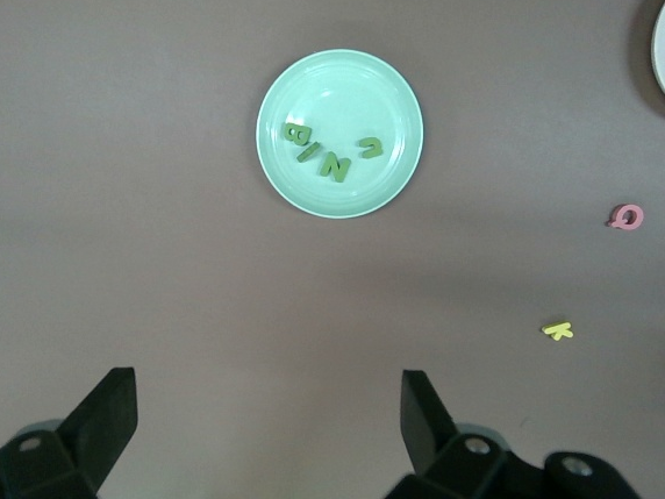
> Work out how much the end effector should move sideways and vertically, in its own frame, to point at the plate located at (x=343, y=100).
Right: 6.7 centimeters / up: 17.9 centimeters
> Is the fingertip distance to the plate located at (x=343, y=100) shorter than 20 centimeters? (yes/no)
No
